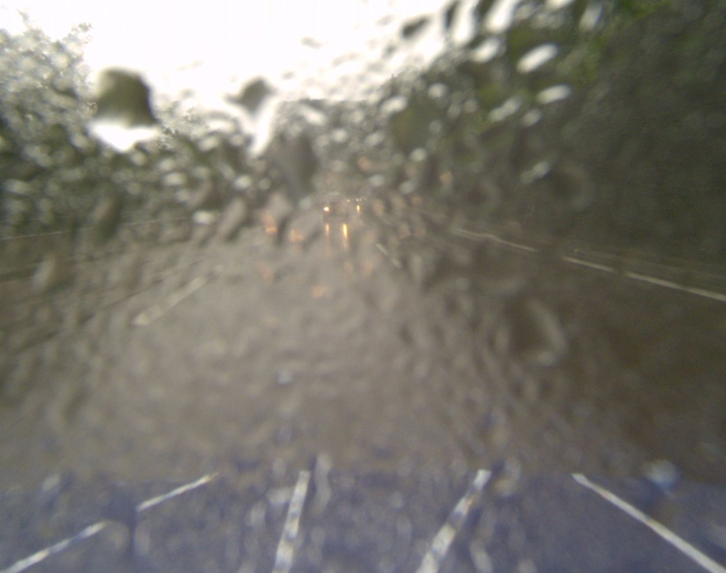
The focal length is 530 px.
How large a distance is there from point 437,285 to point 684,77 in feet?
25.9

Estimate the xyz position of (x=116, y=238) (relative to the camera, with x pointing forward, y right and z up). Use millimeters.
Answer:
(16625, -8162, 1590)

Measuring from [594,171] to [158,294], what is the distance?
40.9 ft

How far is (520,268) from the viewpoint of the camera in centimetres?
1175

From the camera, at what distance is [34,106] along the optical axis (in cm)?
1677

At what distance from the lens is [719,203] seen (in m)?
10.7

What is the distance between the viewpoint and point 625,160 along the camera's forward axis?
46.3 feet

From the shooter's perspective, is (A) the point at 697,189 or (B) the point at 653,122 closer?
(A) the point at 697,189

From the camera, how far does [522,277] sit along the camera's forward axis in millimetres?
10694

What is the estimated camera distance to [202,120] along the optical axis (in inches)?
2669

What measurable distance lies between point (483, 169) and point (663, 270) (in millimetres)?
18370

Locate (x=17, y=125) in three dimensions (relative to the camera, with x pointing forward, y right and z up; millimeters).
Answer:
(16603, -12042, 5529)

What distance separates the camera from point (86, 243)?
1489 cm

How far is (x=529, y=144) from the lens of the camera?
21.5 metres

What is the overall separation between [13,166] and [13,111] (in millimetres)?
2196

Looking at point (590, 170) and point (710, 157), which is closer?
point (710, 157)

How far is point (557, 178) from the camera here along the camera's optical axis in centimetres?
1794

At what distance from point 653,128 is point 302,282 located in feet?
31.5

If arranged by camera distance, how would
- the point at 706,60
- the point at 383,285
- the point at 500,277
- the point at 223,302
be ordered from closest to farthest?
the point at 223,302
the point at 383,285
the point at 500,277
the point at 706,60

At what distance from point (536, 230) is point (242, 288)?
40.9 feet

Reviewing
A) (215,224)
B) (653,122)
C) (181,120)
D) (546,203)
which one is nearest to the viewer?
(653,122)

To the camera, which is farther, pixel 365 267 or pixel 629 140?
pixel 629 140

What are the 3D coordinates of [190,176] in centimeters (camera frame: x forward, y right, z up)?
(3513, -1209, 767)
